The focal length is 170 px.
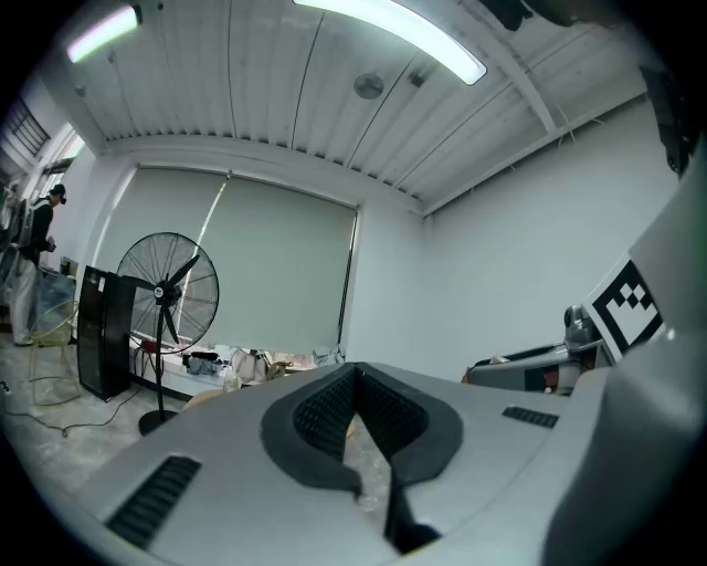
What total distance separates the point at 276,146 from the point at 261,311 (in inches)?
76.20

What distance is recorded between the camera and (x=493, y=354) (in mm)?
1180

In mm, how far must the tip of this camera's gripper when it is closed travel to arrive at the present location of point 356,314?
1649

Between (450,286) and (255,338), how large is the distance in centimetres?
222.8

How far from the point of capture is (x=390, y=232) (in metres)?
2.07

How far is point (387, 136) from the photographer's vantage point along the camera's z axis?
141.1cm

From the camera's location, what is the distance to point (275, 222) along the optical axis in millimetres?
1754

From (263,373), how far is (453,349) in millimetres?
1928

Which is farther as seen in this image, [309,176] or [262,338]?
[309,176]

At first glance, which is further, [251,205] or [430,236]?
[430,236]

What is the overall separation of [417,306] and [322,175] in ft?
6.60

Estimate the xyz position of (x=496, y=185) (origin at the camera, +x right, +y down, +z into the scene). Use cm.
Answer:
(159.4, -107.4, 136.2)

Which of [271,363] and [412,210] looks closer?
[271,363]

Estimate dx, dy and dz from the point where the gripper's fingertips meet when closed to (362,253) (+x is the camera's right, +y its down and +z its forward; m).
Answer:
(0.100, -0.368, 1.759)

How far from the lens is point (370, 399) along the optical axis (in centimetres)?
8.7

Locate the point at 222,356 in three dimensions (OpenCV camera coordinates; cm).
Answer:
(-139.5, 80.3, 142.4)

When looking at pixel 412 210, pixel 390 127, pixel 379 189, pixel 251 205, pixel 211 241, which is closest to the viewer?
pixel 390 127

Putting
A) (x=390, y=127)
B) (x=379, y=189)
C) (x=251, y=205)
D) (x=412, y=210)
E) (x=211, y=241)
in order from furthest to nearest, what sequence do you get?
(x=412, y=210)
(x=379, y=189)
(x=251, y=205)
(x=211, y=241)
(x=390, y=127)

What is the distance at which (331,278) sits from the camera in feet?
6.36

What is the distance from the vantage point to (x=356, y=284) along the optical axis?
1783 mm

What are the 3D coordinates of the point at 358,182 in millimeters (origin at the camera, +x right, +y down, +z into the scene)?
(63, -1217, 1884)

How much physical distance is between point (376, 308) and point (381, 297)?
0.480 feet

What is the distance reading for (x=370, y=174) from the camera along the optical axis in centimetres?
196.4

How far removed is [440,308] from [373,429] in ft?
6.88

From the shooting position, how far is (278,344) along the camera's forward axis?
5.280 ft

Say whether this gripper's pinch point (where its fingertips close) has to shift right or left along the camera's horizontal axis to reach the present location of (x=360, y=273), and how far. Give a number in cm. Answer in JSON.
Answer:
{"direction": "right", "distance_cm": 7.2}

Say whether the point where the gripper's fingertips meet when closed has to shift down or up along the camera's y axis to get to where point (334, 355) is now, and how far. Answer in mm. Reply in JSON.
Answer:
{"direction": "down", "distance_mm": 675}
